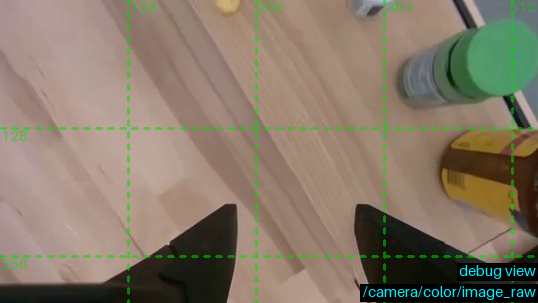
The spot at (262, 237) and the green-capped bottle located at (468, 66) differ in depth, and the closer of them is the green-capped bottle located at (468, 66).
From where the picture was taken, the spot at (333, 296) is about 35 cm away.
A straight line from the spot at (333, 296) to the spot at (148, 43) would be 33 cm long.
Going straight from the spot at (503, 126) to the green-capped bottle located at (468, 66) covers 14 cm.
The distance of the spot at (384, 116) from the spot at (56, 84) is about 33 cm.
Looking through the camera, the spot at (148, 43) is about 32 cm away.
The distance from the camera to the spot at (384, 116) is 29 cm.
